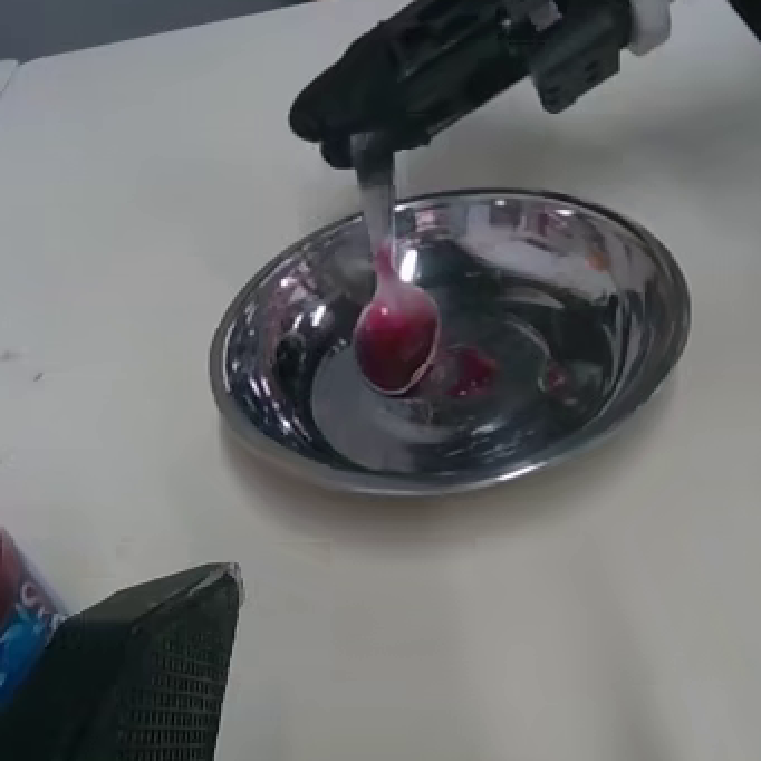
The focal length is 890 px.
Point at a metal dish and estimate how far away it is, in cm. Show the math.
Pixel: (565, 306)
Opposite edges: (219, 405), (683, 280)
Size in pixels = √((683 - 219)² + (405 - 280)²) = 481 px
Real size ≈ 13.5 cm
Depth = focal length × real size / size in pixels = 890 × 13.5 / 481 = 25.0 cm
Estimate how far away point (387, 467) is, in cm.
24.7
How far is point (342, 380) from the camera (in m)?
0.272
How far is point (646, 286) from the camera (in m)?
0.261
